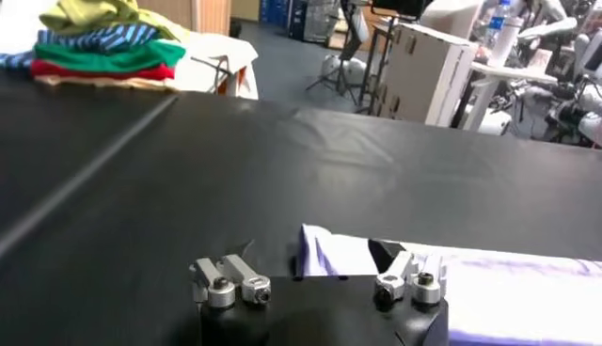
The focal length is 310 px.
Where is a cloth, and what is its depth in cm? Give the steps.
Pixel: (145, 56)
Opposite edges: (44, 59), (184, 55)
Size in pixels = √((184 - 44)² + (59 - 55)²) = 140 px
Real size ≈ 26.2 cm
Distance from the camera = focal length × real size / size in pixels = 310 × 26.2 / 140 = 58.0 cm
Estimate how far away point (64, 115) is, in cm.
43.1
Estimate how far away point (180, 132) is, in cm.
43.5
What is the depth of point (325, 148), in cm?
45.3
